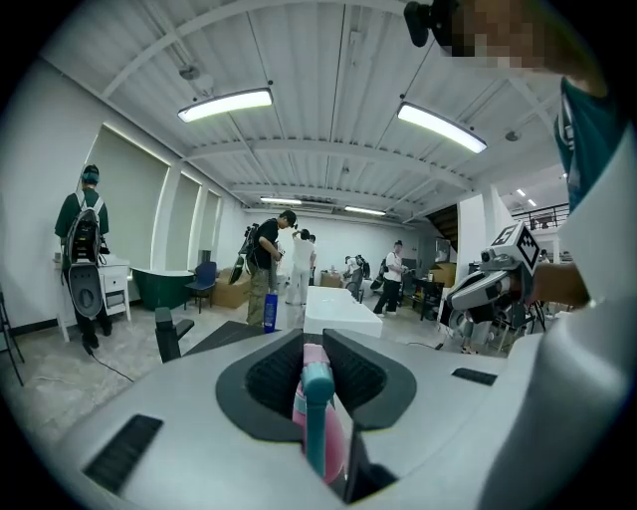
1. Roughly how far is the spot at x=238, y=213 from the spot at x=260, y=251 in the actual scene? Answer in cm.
432 centimeters
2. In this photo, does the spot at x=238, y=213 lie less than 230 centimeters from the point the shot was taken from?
nope
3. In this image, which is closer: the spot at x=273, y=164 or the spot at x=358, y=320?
the spot at x=358, y=320
